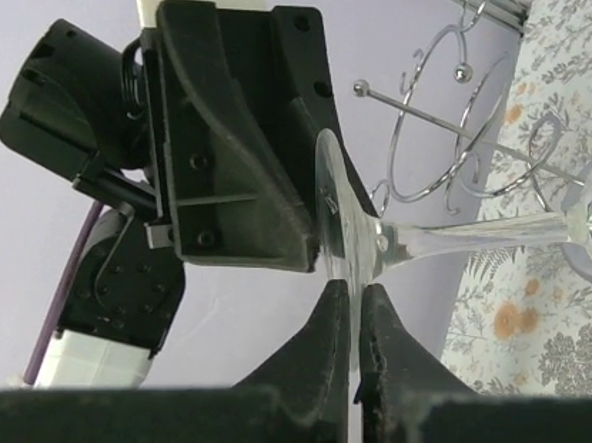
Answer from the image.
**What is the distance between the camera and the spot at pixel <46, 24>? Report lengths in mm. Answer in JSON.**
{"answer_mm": 709}

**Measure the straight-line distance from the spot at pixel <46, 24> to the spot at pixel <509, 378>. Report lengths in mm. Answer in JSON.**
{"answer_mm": 691}

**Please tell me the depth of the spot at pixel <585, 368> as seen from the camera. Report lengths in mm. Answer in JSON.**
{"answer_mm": 513}

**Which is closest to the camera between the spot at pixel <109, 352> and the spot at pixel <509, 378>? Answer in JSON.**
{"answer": "spot at pixel <109, 352>"}

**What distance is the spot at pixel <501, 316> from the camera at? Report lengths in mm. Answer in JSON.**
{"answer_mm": 659}

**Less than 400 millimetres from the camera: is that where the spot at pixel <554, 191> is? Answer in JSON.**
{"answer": false}

